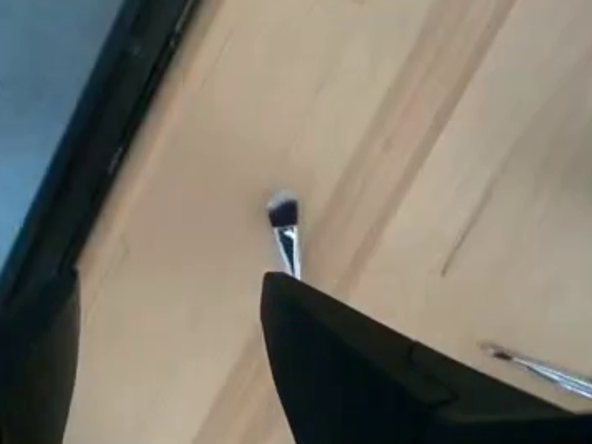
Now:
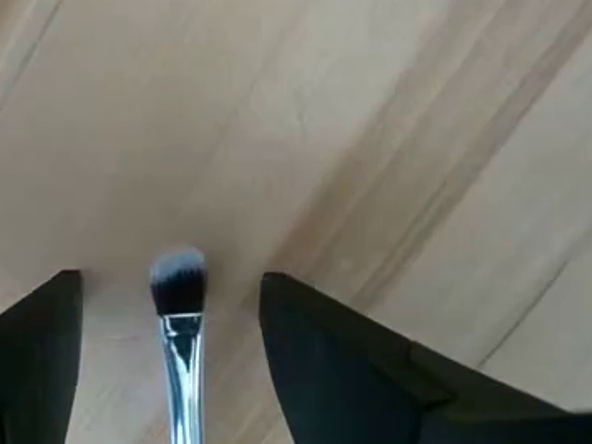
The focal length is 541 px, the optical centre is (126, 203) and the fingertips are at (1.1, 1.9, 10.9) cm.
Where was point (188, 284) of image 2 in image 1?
[288, 209]
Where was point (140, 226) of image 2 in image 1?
[259, 180]
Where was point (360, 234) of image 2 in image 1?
[379, 174]
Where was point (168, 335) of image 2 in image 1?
[279, 239]
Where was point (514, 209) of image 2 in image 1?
[463, 149]
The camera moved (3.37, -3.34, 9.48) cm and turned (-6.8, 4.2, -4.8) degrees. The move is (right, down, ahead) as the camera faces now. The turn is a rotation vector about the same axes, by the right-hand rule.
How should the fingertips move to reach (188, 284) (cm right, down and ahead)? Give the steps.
Match in image 1: (288, 209)
Lens distortion: small
Without the rotation = (288, 209) rotated by (6.8, -4.2, 4.8) degrees = (248, 157)
Parallax in y = 157 - 284 = -127 px
Pixels from centre = 157 - 203 = -46 px
Depth = (focal length * move down - pixels from centre * move ahead) / parallax = (541 * (-3.34) - (-46) * 9.48) / (-127) = (-1806.94 - (-436.08)) / (-127) = -1370.86 / (-127) = 10.8 cm
Right of the camera = (x - centre x) * depth / focal length = (188 - 126) * 10.8 / 541 = 1.2 cm
Down from the camera = (y - centre y) * depth / focal length = (284 - 203) * 10.8 / 541 = 1.6 cm
From the fingertips = (right, down, depth) - fingertips = (1.2, 1.6, 10.8) - (1.1, 1.9, 10.9) = (0.1, -0.3, -0.1) cm
Is that point where the fingertips would close? yes
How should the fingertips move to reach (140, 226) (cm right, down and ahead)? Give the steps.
Match in image 1: (259, 180)
Lens distortion: small
Without the rotation = (259, 180) rotated by (6.8, -4.2, 4.8) degrees = (223, 126)
Parallax in y = 126 - 226 = -100 px
Pixels from centre = 126 - 203 = -77 px
Depth = (focal length * move down - pixels from centre * move ahead) / parallax = (541 * (-3.34) - (-77) * 9.48) / (-100) = (-1806.94 - (-729.96)) / (-100) = -1076.98 / (-100) = 10.8 cm
Right of the camera = (x - centre x) * depth / focal length = (140 - 126) * 10.8 / 541 = 0.3 cm
Down from the camera = (y - centre y) * depth / focal length = (226 - 203) * 10.8 / 541 = 0.5 cm
From the fingertips = (right, down, depth) - fingertips = (0.3, 0.5, 10.8) - (1.1, 1.9, 10.9) = (-0.8, -1.4, -0.1) cm
Is that point where the fingertips would close? maybe
